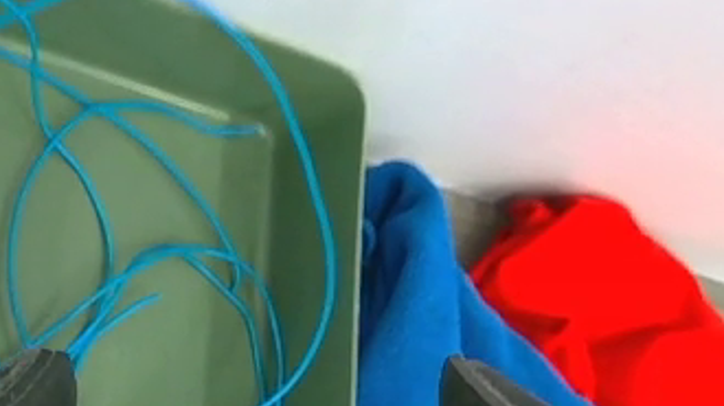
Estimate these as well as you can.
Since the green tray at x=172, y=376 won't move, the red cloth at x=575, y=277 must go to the left in the image to meet it.
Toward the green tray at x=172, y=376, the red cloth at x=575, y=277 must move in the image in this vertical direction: down.
